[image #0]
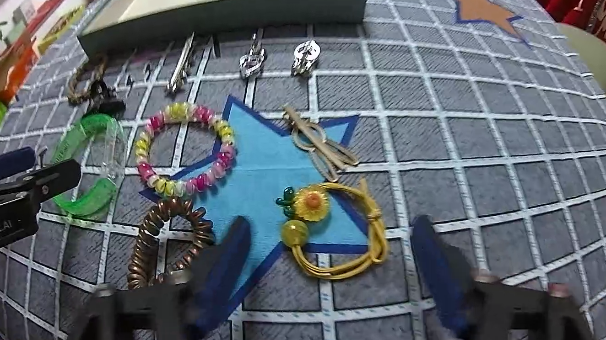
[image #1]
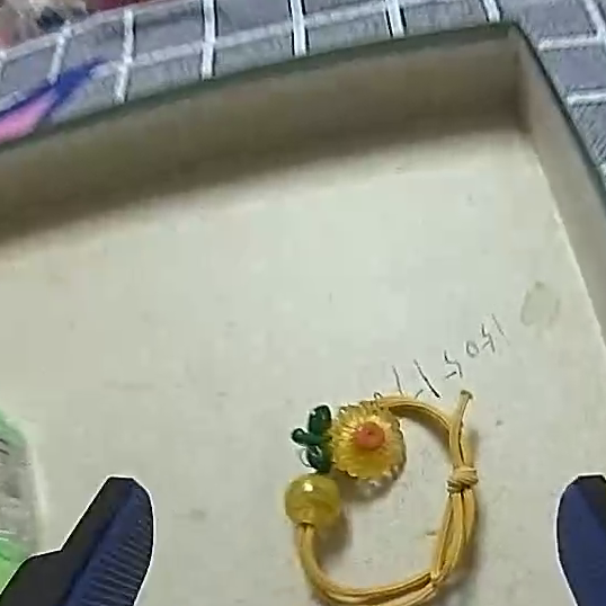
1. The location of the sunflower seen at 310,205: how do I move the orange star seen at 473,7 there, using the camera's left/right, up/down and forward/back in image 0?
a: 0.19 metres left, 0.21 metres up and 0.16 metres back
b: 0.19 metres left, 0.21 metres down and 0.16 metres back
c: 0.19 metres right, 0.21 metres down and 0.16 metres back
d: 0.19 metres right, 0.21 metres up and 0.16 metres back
b: 0.19 metres left, 0.21 metres down and 0.16 metres back
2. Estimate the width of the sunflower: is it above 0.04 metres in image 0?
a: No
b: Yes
a: No
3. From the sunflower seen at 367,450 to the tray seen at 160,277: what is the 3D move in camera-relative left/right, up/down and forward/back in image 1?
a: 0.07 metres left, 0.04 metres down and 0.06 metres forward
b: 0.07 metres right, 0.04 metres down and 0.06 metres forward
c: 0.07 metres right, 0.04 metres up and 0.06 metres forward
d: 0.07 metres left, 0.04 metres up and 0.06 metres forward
d: 0.07 metres left, 0.04 metres up and 0.06 metres forward
